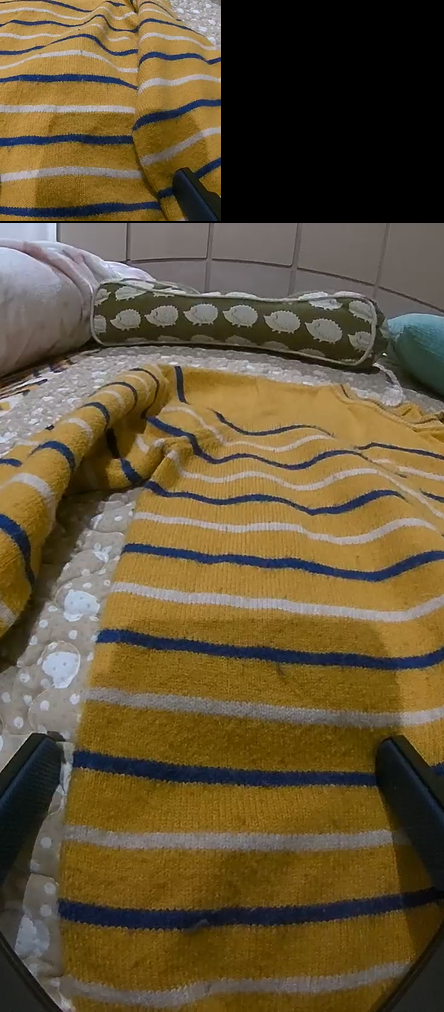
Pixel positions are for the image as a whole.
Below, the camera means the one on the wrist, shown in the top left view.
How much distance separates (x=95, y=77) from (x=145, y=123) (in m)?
0.048

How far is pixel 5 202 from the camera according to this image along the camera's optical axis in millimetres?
93

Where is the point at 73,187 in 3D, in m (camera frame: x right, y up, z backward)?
(-0.019, -0.040, -0.103)

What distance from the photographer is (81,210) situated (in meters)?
0.097

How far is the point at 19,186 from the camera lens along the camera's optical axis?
100 mm

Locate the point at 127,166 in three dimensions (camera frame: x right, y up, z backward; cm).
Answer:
(1.0, -3.2, -11.7)

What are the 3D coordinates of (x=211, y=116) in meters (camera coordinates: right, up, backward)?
(0.073, -0.004, -0.140)

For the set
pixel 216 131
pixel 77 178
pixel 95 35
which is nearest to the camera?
pixel 77 178

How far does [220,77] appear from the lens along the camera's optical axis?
175mm

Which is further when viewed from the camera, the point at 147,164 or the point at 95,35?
the point at 95,35

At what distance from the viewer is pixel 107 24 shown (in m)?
0.192

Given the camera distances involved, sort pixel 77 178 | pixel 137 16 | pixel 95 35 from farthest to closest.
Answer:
pixel 137 16, pixel 95 35, pixel 77 178

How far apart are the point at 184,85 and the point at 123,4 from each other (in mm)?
138

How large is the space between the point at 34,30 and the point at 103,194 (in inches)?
6.27

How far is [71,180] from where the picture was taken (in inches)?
4.14

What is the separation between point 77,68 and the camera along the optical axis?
0.146 meters

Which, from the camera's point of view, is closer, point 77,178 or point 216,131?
point 77,178

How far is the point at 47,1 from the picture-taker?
21.4cm

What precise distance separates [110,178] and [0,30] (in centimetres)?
16.9

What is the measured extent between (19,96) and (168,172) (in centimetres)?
10.4

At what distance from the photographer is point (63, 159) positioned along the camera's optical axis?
0.111m

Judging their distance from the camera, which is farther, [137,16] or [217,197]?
[137,16]

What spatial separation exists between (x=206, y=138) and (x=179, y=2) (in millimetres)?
267
